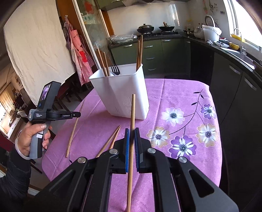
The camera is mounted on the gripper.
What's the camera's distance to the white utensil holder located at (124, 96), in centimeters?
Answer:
25.4 centimeters
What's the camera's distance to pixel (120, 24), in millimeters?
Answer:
1563 millimeters
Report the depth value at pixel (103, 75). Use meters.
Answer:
0.293 meters
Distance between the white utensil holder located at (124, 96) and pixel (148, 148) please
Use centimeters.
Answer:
18.2 centimeters
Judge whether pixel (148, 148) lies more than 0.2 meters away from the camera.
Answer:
no
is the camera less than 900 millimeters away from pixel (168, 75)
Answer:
no
